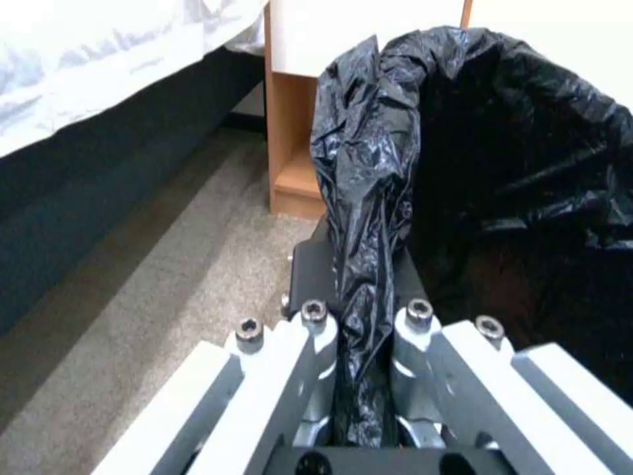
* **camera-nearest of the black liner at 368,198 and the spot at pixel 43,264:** the black liner at 368,198
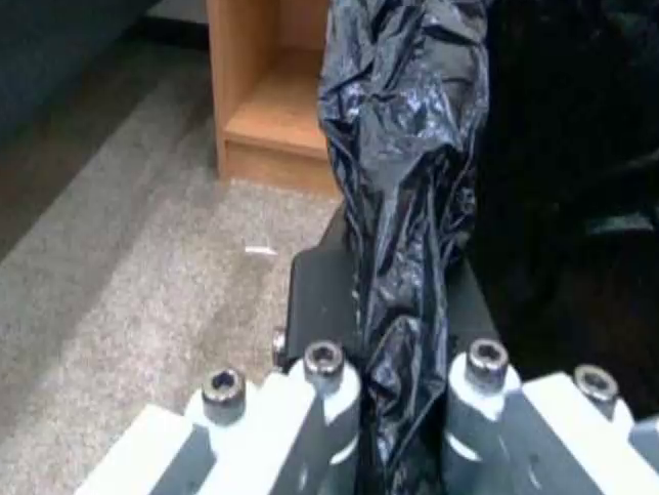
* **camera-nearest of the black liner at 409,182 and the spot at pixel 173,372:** the black liner at 409,182
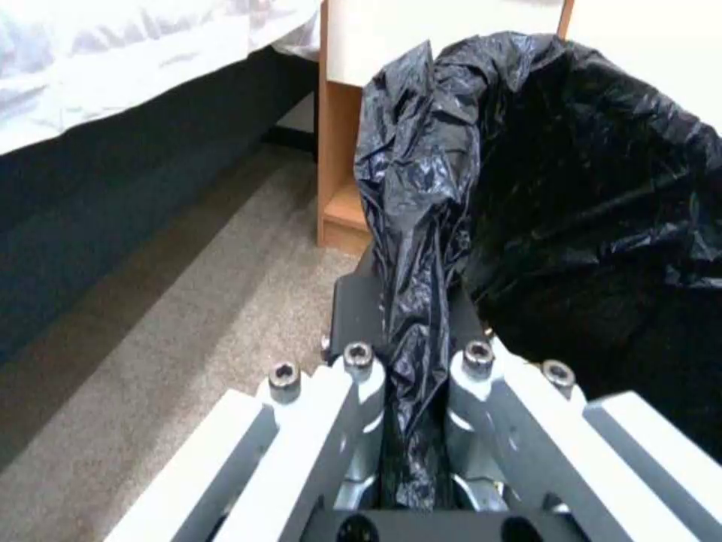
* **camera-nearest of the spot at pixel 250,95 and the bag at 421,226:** the bag at 421,226
